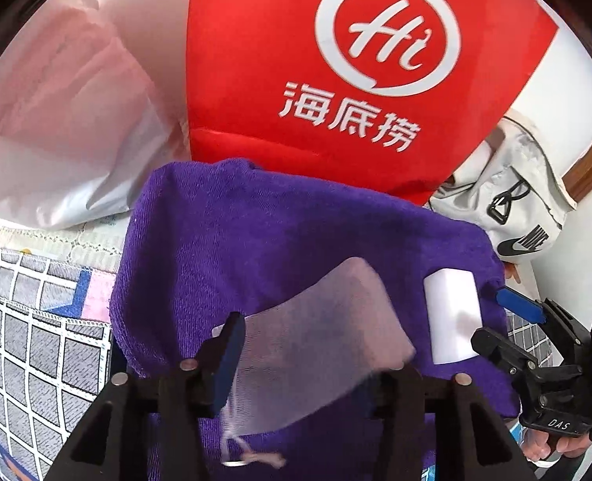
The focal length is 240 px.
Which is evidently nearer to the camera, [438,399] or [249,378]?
[438,399]

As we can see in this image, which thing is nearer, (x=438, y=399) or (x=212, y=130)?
(x=438, y=399)

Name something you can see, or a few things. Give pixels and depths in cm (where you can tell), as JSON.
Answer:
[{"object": "grid-patterned cloth", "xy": [39, 337]}, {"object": "purple towel", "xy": [255, 239], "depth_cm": 17.2}, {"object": "red paper bag", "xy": [334, 82], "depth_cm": 12.1}, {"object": "translucent plastic bag", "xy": [59, 121]}, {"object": "sheer mesh drawstring pouch", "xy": [314, 349]}]

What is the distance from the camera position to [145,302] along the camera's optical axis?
11.4cm

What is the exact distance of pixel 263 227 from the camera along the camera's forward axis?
176 millimetres

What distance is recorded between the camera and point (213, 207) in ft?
0.536

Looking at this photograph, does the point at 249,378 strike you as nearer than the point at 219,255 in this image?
Yes

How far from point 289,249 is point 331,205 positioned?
0.047 m

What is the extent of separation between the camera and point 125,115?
0.370ft

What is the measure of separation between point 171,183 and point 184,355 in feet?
0.368

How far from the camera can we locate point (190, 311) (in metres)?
0.138

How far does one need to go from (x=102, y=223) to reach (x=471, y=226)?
0.354 meters

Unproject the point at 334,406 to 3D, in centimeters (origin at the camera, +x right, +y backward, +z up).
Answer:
(2.6, -12.7, -10.6)

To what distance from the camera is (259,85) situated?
4.96 inches

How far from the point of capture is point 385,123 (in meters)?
0.143

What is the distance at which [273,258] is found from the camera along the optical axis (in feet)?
0.559

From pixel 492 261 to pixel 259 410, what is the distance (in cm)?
27.3

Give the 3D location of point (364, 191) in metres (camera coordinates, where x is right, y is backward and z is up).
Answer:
(0.054, -0.185, 0.040)
